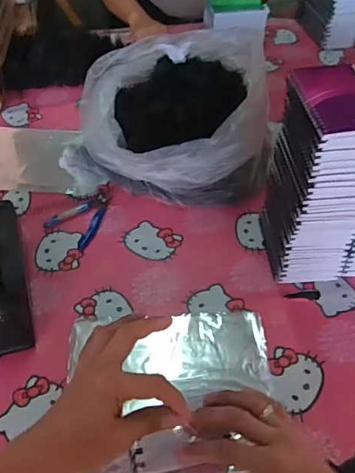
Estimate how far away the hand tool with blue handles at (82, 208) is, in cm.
78.0
